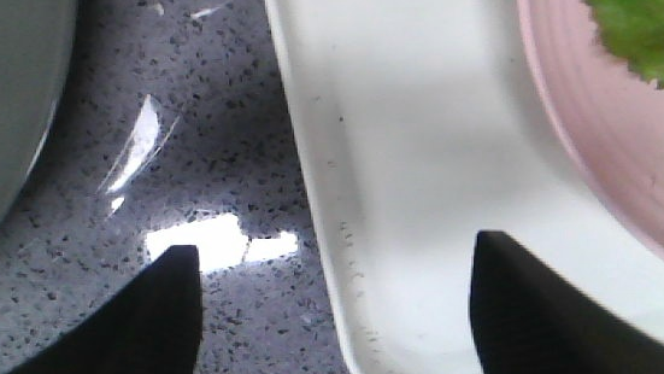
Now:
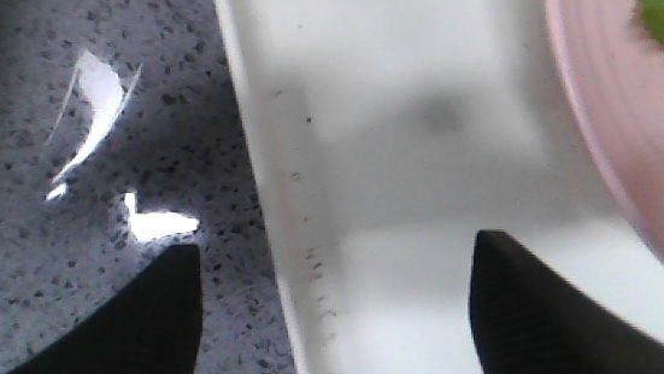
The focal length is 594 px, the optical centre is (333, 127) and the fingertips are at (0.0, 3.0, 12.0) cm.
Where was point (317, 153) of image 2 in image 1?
[348, 146]
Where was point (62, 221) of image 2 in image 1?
[146, 200]
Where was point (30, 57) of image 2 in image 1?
[125, 72]
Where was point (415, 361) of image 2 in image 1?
[428, 313]
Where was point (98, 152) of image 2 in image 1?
[175, 146]
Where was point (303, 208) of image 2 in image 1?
[337, 189]
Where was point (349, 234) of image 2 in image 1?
[374, 209]
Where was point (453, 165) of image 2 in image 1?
[455, 154]
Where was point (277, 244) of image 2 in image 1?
[318, 218]
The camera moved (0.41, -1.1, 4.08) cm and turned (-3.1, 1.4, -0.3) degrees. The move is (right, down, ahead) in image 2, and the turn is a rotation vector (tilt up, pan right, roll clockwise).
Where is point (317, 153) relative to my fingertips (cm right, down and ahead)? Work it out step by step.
Match in image 1: (348, 146)
Lens distortion: small
Corrected for the turn = (348, 146) rotated by (3.1, -1.4, 0.3) degrees = (333, 114)
Disparity in y = 114 - 153 = -39 px
Pixels from centre = 114 - 127 = -13 px
Depth = (focal length × move down - pixels from centre × move ahead) / disparity = (594 × (-1.1) - (-13) × 4.08) / (-39) = (-653.4 - (-53.04)) / (-39) = -600.36 / (-39) = 15.4 cm
Right of the camera = (x - centre x) × depth / focal length = (317 - 333) × 15.4 / 594 = -0.4 cm
Down from the camera = (y - centre y) × depth / focal length = (153 - 127) × 15.4 / 594 = 0.7 cm
From the fingertips = (right, down, depth) - fingertips = (-0.4, 0.7, 15.4) - (0.0, 3.0, 12.0) = (-0.4, -2.3, 3.4) cm
Would the fingertips close on that exact spot? no
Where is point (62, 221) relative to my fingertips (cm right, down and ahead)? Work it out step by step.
Match in image 1: (146, 200)
Lens distortion: small
Corrected for the turn = (146, 200) rotated by (3.1, -1.4, 0.3) degrees = (131, 167)
Disparity in x = 131 - 62 = 69 px
Pixels from centre = 131 - 333 = -202 px
Depth = (focal length × move right - pixels from centre × move ahead) / disparity = (594 × 0.41 - (-202) × 4.08) / 69 = (243.54 - (-824.16)) / 69 = 1067.7 / 69 = 15.5 cm
Right of the camera = (x - centre x) × depth / focal length = (62 - 333) × 15.5 / 594 = -7.1 cm
Down from the camera = (y - centre y) × depth / focal length = (221 - 127) × 15.5 / 594 = 2.5 cm
From the fingertips = (right, down, depth) - fingertips = (-7.1, 2.5, 15.5) - (0.0, 3.0, 12.0) = (-7.1, -0.5, 3.5) cm
Would the fingertips close on that exact spot? no
